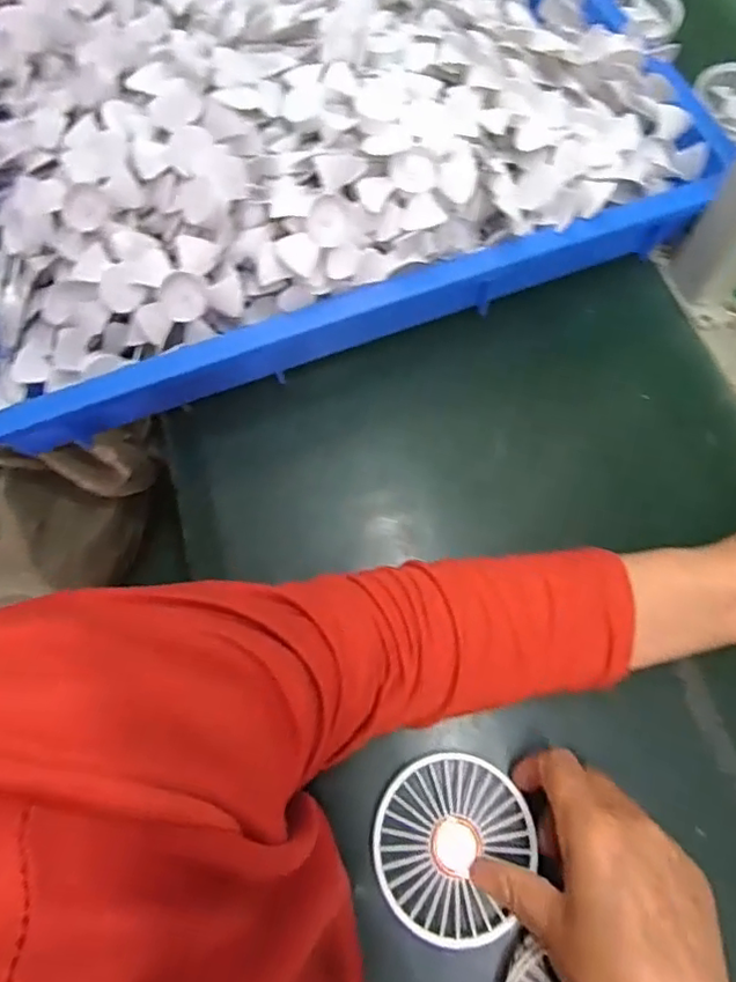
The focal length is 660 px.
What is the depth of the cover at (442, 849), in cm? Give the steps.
Endpoints: (456, 752), (456, 951)
Real size ≈ 10.9 cm
Apparent size = 951 − 752 = 199 px
Distance from the camera = focal length × real size / apparent size = 660 × 10.9 / 199 = 36.2 cm
